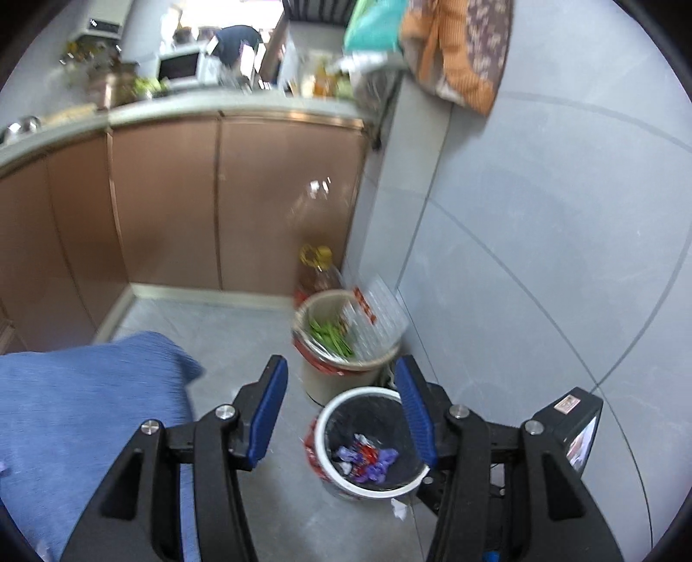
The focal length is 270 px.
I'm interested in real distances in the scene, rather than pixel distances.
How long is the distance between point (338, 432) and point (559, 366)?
0.47 meters

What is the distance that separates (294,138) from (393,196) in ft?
1.11

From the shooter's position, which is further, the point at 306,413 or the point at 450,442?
the point at 306,413

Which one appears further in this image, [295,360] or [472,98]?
[295,360]

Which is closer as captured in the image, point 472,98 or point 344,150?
point 472,98

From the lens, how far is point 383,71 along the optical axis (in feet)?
1.47

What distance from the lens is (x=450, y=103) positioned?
493mm

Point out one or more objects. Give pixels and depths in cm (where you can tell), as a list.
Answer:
- small white scrap (400, 509)
- floor (242, 329): 95.9 cm

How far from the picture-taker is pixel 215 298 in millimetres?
991

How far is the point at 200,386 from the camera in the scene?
724 mm

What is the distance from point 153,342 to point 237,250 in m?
0.63

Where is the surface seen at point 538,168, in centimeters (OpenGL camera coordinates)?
(29.8, 18.6, -29.0)

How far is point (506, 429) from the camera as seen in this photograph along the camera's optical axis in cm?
6.8

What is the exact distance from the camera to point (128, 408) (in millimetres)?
209

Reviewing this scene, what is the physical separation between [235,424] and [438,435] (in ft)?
0.21

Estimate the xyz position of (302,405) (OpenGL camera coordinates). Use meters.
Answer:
(-0.121, -0.352, -0.758)

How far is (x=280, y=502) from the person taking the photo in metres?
0.50

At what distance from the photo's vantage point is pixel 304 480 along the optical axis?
0.57 m
